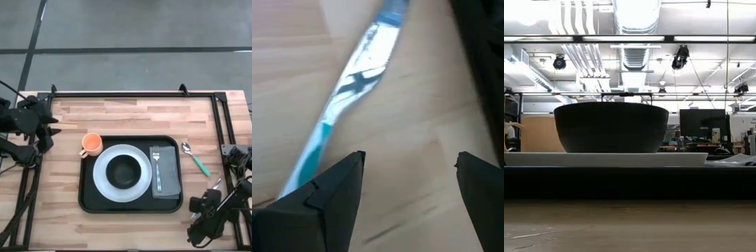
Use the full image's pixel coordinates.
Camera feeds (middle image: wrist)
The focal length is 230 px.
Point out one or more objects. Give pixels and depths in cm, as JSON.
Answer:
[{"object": "knife", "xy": [346, 94], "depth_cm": 11.2}]

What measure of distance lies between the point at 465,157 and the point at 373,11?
90mm

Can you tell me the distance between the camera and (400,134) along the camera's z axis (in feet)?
0.399

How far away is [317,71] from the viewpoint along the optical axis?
0.112m

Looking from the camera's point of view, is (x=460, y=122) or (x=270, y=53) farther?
(x=460, y=122)

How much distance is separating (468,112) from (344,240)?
0.327 feet

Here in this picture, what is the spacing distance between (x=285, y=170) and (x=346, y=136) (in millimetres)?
31

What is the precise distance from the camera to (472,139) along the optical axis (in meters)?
0.135

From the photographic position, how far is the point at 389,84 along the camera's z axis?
0.122 m

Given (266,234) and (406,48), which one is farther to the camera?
(406,48)

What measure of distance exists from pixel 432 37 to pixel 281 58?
8.4 cm

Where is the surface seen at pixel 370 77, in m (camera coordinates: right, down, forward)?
(-0.004, -0.025, 0.117)

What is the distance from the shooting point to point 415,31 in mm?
130

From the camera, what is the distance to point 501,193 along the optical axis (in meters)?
0.069

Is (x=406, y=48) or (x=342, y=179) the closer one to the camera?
(x=342, y=179)

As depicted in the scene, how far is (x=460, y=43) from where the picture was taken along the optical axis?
0.139 metres

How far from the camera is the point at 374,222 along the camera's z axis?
4.47 inches

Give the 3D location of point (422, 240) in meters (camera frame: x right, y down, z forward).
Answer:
(0.024, 0.061, 0.120)
